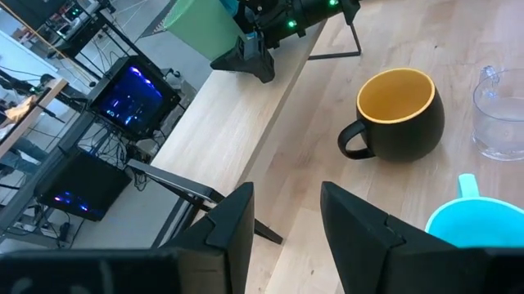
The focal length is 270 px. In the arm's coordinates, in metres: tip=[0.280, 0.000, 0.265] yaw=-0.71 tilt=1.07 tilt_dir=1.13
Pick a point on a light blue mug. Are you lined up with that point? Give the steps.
Light blue mug: at (477, 220)
Where the gripper would land if it went straight down: below the picture
Offset right in the picture ≈ 0.112 m
Offset up in the picture ≈ 0.050 m
Picture right, in the arm's axes = (cos(yaw), sin(yaw)) = (cos(-0.71), sin(-0.71)) = (0.758, -0.652)
Picture up, in the arm's axes = (-sin(yaw), cos(yaw)) = (0.652, 0.758)
Move = offset right × picture right + offset up × picture up = 0.112 × (0.758, -0.652) + 0.050 × (0.652, 0.758) = (0.117, -0.035) m
Target = tip + move = (0.280, 0.000) + (0.117, -0.035) = (0.397, -0.035) m
Length of the move = √(0.117² + (-0.035)²) = 0.122 m
Lined up (within 0.02 m)? 0.122 ≥ 0.02, so no
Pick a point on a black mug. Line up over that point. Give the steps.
Black mug: at (399, 123)
Where the gripper would land if it went straight down: below the picture
Offset right in the picture ≈ 0.074 m
Offset up in the picture ≈ 0.155 m
Picture right, in the arm's axes = (cos(yaw), sin(yaw)) = (cos(-0.71), sin(-0.71)) = (0.758, -0.652)
Picture up, in the arm's axes = (-sin(yaw), cos(yaw)) = (0.652, 0.758)
Move = offset right × picture right + offset up × picture up = 0.074 × (0.758, -0.652) + 0.155 × (0.652, 0.758) = (0.157, 0.069) m
Target = tip + move = (0.280, 0.000) + (0.157, 0.069) = (0.437, 0.069) m
Length of the move = √(0.157² + 0.069²) = 0.171 m
Lined up before the move (within 0.02 m)? 0.171 ≥ 0.02, so no
